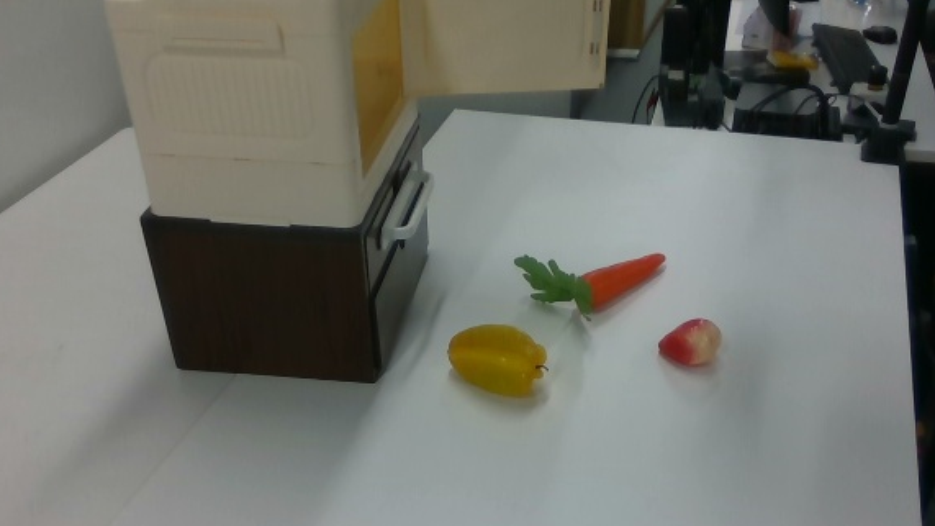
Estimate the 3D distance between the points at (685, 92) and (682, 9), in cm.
9.3
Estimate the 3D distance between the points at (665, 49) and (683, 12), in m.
0.041
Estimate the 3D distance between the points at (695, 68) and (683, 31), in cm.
13.7
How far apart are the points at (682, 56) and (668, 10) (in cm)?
4.8
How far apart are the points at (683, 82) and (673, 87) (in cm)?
1.2
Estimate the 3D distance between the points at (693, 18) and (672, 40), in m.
0.041
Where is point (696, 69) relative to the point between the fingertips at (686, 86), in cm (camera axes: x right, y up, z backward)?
1.8, 2.8, -2.9
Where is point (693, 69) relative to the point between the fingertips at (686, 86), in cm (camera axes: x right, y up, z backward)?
1.5, 2.8, -3.1
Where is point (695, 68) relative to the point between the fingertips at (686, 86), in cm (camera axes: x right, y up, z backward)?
1.6, 3.0, -2.9
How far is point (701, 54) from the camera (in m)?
1.157
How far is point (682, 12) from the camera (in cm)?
103.4
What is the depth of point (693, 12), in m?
1.056
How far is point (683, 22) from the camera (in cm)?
103.5
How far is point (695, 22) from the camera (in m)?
1.070
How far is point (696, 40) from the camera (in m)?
1.068
